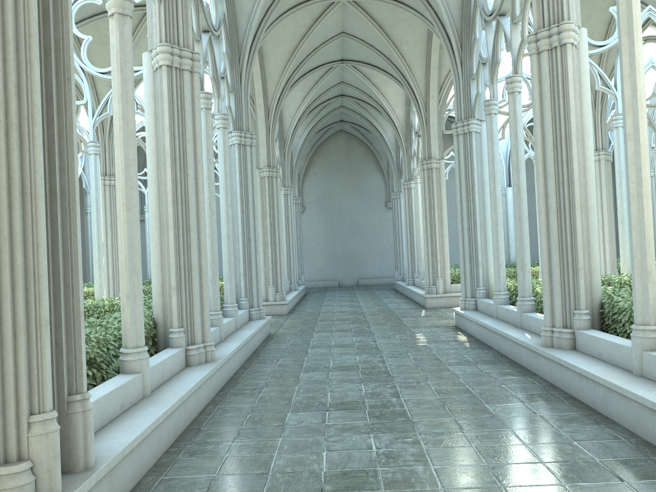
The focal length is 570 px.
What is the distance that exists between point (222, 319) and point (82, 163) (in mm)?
17715

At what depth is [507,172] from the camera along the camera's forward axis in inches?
966

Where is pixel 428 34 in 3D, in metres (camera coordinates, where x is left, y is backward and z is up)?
(-2.61, -14.87, 5.48)

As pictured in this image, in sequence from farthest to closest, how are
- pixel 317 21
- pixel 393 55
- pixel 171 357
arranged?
pixel 393 55 > pixel 317 21 > pixel 171 357

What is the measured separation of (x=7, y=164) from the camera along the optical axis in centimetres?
293

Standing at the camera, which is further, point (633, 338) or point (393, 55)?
point (393, 55)

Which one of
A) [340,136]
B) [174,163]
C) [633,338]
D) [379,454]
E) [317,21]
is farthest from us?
[340,136]

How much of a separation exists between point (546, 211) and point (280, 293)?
398 inches

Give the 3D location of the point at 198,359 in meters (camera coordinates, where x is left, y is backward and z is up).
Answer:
(1.51, -6.64, -1.32)

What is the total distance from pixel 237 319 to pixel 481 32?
24.2 ft

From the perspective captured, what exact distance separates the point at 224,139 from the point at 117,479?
694cm

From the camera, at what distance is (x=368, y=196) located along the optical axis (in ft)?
94.1

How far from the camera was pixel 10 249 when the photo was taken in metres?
2.91

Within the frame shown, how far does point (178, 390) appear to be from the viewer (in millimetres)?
5368

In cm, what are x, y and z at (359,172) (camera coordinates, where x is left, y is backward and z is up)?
(-159, -2871, 366)

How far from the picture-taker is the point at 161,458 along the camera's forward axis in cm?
455

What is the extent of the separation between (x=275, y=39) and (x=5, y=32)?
12678 mm

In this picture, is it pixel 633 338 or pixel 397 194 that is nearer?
pixel 633 338

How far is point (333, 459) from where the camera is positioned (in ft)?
14.3

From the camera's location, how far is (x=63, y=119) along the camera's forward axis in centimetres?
339

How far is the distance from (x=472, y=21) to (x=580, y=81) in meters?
4.73

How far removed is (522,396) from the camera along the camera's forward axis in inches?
233

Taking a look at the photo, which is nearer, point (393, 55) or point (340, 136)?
point (393, 55)
